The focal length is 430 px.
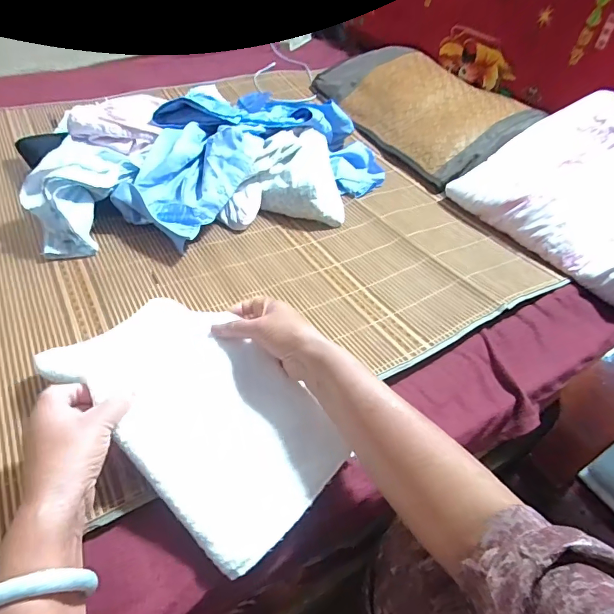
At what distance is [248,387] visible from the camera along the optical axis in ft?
1.529

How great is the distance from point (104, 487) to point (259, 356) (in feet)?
0.638

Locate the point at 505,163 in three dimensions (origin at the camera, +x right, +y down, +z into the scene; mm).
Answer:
(384, -278, 837)

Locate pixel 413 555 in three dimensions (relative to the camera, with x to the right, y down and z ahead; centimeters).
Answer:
(9.8, 22.7, 39.6)

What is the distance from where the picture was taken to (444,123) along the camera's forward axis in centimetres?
96.7

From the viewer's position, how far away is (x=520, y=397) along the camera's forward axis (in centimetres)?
55.9

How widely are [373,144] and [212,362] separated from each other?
753 mm

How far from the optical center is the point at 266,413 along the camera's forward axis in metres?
0.460

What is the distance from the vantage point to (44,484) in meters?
0.310

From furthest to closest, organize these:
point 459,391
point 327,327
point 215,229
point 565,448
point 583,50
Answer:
point 583,50, point 215,229, point 327,327, point 459,391, point 565,448

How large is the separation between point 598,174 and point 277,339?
0.698 m

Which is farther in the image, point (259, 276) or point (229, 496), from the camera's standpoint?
point (259, 276)

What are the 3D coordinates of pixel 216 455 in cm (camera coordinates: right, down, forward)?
(-8.9, 14.7, 42.7)

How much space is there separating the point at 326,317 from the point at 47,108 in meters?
0.868

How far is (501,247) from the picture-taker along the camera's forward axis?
2.519 ft

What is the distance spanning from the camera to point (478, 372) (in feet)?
1.867

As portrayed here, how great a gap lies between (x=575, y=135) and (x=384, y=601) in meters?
0.874

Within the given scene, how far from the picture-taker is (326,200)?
2.649 feet

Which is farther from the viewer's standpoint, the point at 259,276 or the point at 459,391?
the point at 259,276

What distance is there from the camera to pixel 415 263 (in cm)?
71.6

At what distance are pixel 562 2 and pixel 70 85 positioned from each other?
123.7cm

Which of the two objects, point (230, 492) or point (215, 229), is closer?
point (230, 492)

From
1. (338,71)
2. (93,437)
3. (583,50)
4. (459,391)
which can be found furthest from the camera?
(338,71)
